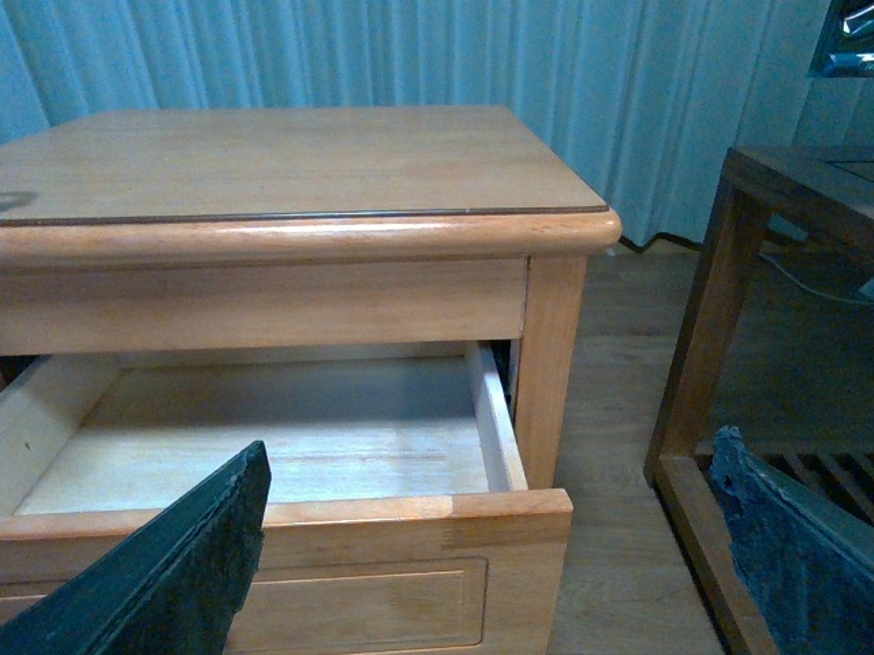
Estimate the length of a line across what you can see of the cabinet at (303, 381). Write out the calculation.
Physical size ≈ 40.1 cm
Endpoints: (14, 381), (566, 381)
Size in the image = 566 − 14 = 552 px
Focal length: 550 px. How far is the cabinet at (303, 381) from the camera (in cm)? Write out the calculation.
Distance = focal length × physical size / size in the image = 550 × 40.1 / 552 = 40.0 cm
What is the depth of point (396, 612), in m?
0.28
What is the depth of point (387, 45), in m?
1.26
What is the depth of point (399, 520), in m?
0.25
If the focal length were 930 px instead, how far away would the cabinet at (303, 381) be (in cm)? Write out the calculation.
Distance = focal length × physical size / size in the image = 930 × 40.1 / 552 = 67.6 cm
